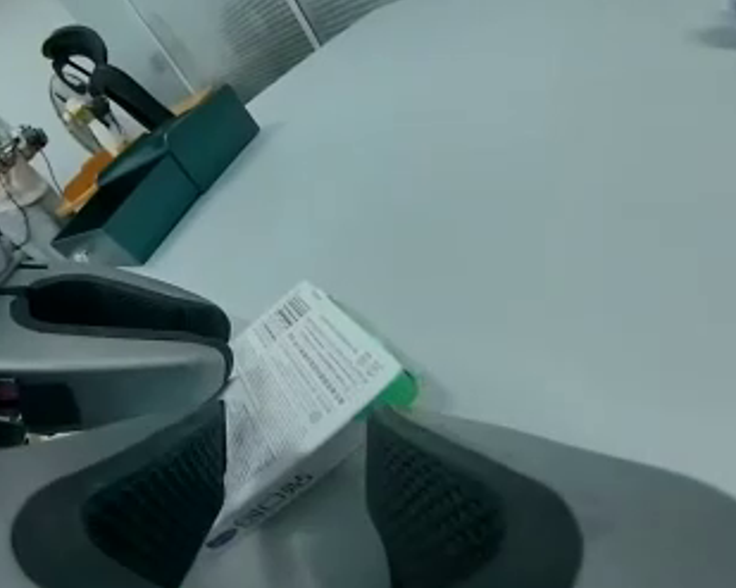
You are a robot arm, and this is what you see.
Query: i need the depth for the box seen at (x=303, y=377)
(Unit: centimetres) Just the number.
Result: 14
Query: How far is it from the spot at pixel (x=248, y=389) over to the spot at pixel (x=179, y=432)? (Unit: centimetres) Just the number.
Result: 6
Query: Let me know whether the spot at pixel (x=241, y=298) is farther from the camera than 40 centimeters. (yes/no)
Result: No
